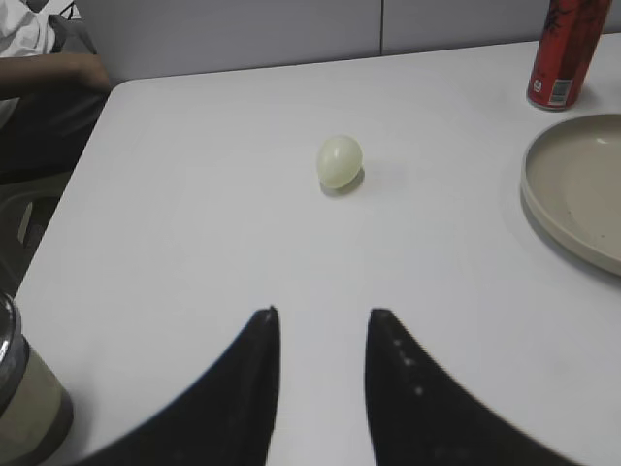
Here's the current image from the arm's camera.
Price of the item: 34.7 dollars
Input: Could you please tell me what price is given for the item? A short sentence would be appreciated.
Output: The price given for the item is 34.7 dollars.
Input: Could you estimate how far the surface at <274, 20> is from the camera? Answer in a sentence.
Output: As far as I can tell, the surface at <274, 20> is 61.9 centimetres from the camera.
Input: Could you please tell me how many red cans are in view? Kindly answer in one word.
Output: One
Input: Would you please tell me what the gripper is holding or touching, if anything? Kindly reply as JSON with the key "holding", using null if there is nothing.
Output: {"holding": null}
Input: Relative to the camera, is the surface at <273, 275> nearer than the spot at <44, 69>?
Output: Yes.
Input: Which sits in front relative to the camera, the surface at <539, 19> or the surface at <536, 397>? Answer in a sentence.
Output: Comparing the surface at <539, 19> and the surface at <536, 397>, the smaller distance from the camera belongs to the surface at <536, 397>.
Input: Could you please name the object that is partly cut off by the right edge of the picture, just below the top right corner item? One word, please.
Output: Plate
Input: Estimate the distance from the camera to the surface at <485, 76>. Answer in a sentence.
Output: The range from the camera to the surface at <485, 76> is 58.9 centimetres.
